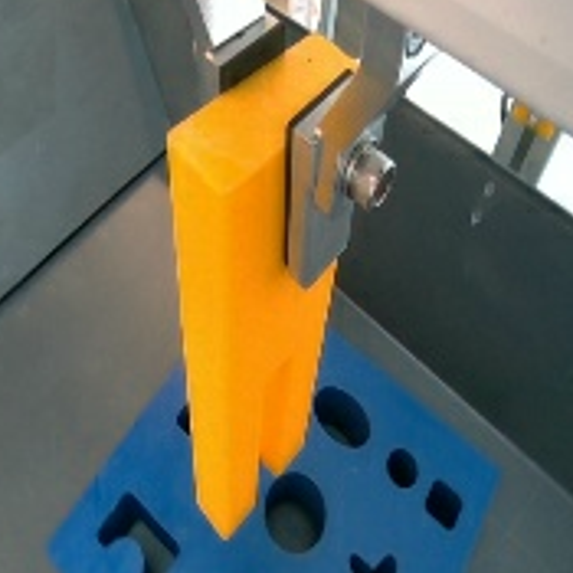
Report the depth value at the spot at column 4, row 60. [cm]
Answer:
It's 46.6cm away.
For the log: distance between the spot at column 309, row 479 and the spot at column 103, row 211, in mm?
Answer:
Best guess: 304mm.
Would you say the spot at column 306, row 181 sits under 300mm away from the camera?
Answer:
Yes.
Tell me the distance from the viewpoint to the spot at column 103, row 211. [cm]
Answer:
Roughly 51.9cm from the viewpoint.
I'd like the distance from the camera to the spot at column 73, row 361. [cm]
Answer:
The spot at column 73, row 361 sits about 44.0cm away.
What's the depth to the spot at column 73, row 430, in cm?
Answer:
The camera is 41.2cm from the spot at column 73, row 430.
